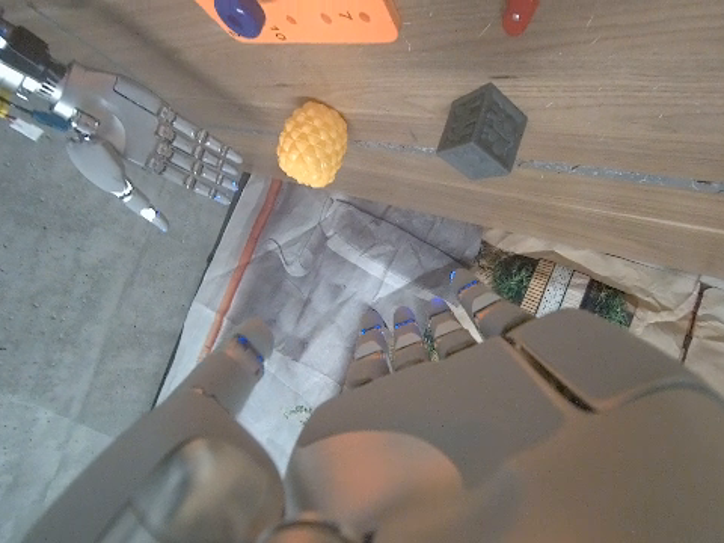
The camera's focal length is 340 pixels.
[request] Suppose a bug flipped the camera feed horizontally. Would the yellow bumpy ball then show up to the left or right of the grey block seen at x=486, y=125?
[reply] Right
[request] If the grey block seen at x=486, y=125 had been mistakenly moved to exactly where the yellow bumpy ball is, which way would it need to go back in the image, right or left?
[reply] Right
